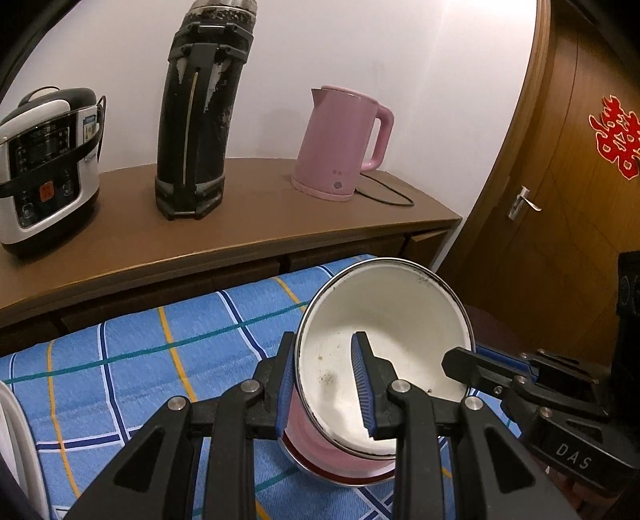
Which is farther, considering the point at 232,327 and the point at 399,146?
the point at 399,146

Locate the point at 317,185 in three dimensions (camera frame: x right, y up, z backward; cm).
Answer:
(-0.9, 17.5, -46.0)

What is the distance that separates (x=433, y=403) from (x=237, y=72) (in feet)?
1.236

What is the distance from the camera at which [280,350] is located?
10.1cm

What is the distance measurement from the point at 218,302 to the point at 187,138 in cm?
19.7

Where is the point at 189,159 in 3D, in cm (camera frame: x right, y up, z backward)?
(-16.1, 14.0, -24.2)

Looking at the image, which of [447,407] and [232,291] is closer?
[447,407]

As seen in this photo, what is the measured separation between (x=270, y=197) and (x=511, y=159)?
0.746 meters

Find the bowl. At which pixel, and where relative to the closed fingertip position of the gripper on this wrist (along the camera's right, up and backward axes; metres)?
(384, 332), offset (0.042, -0.004, -0.030)

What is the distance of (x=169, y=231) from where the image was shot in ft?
0.879

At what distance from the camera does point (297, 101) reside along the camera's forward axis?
56.1 centimetres

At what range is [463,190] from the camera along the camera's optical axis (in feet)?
2.382

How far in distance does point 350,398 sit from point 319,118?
0.455m

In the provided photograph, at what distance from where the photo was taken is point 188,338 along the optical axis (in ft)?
0.707

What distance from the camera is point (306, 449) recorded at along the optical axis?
4.82 inches

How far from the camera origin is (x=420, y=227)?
56.9 centimetres

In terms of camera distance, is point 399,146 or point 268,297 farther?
point 399,146

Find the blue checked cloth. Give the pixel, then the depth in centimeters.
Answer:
[140,360], 17.6 centimeters

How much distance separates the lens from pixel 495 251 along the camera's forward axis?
83.8 cm
